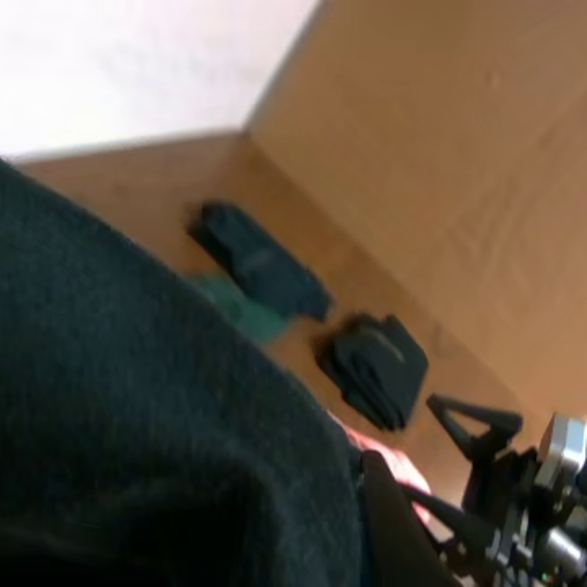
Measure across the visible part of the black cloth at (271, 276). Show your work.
Actual span ≈ 22.6 cm
Opposite edges: (201, 212), (320, 321)
Span in the image = √((320 - 201)² + (321 - 212)²) = 161 px
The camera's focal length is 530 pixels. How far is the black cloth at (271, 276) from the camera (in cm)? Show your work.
Depth = focal length × actual span / span in the image = 530 × 22.6 / 161 = 74.4 cm
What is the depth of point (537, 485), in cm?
38.9
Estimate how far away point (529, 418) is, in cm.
97.7
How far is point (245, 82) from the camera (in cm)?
93.0
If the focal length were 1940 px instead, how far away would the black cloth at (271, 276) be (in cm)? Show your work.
Depth = focal length × actual span / span in the image = 1940 × 22.6 / 161 = 272.3 cm
